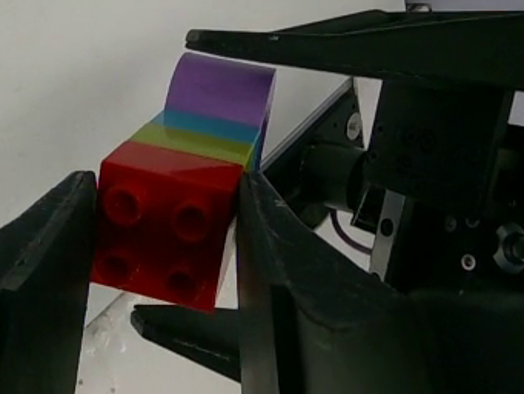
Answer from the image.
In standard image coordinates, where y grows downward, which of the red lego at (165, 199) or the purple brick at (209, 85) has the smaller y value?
the purple brick
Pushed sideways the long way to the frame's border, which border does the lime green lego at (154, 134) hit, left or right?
right
